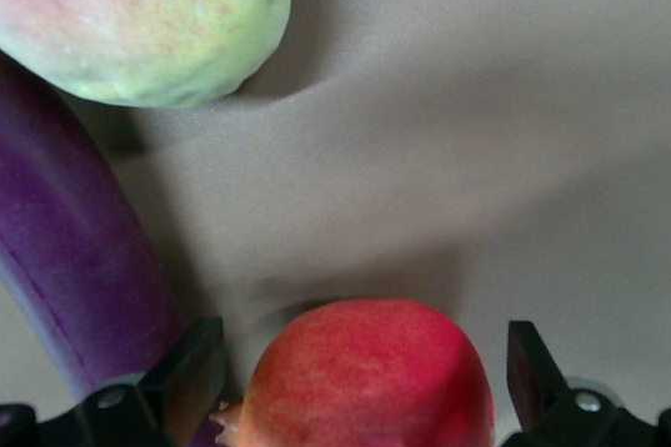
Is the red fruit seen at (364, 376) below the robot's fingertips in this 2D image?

yes

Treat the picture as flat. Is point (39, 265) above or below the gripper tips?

above

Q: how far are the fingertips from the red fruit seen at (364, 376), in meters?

0.040m

